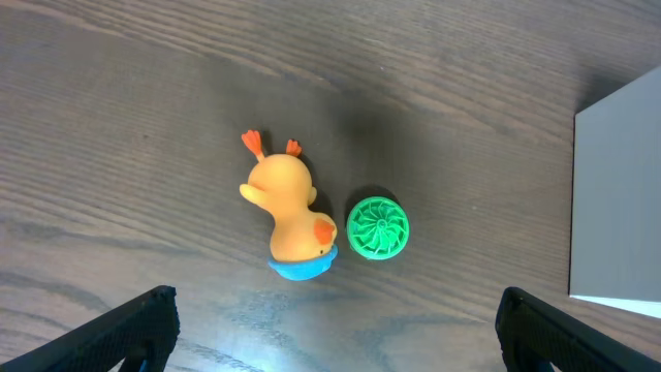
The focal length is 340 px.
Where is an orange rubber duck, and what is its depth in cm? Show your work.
Position in the image: (279, 189)
Opposite edges: (256, 131), (315, 276)
Apparent size = √((315 - 256)² + (276 - 131)²) = 157 px
True size ≈ 12.5 cm
Distance = focal length × true size / apparent size = 340 × 12.5 / 157 = 27.1 cm
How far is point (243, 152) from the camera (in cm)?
30.8
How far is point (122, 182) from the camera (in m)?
0.29
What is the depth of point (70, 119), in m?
0.30
